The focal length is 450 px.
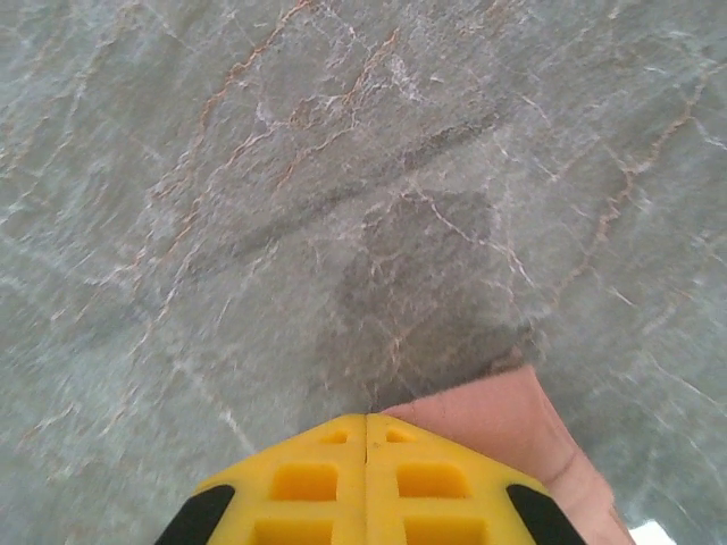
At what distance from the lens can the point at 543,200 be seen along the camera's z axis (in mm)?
97

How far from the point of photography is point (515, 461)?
0.10 metres

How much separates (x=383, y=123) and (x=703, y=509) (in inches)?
4.38

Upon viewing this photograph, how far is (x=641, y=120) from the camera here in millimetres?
94

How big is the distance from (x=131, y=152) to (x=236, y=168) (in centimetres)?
2.7

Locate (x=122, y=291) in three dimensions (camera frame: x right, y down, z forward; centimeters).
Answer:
(-6.1, 0.6, 11.0)

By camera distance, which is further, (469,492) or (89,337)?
(89,337)

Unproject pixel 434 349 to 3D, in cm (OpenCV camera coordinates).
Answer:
(1.5, 1.8, 10.2)

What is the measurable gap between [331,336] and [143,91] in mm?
74

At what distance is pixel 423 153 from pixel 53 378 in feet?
0.36

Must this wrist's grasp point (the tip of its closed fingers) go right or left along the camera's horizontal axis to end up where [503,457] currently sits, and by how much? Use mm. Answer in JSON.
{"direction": "right", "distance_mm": 30}

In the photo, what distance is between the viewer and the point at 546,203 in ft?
0.32

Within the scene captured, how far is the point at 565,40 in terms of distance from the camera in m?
0.09

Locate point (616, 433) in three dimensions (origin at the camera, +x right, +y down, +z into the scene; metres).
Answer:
(0.056, 0.037, 0.098)

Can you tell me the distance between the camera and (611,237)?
9.6 centimetres

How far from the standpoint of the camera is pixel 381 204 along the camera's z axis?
101 millimetres

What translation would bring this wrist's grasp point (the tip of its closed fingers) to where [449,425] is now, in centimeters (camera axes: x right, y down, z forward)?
(1.8, 0.0, 0.5)

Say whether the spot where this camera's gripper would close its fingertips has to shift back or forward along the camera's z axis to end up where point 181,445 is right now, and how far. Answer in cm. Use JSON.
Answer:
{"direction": "forward", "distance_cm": 1.8}

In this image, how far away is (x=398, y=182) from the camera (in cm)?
10.0

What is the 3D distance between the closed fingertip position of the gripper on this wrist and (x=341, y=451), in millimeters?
21

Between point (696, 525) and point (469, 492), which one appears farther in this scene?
point (696, 525)

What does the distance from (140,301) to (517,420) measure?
0.09 meters

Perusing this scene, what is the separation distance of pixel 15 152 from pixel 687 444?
0.17 m

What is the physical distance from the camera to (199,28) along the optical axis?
10.4 centimetres

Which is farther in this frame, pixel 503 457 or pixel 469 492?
pixel 503 457
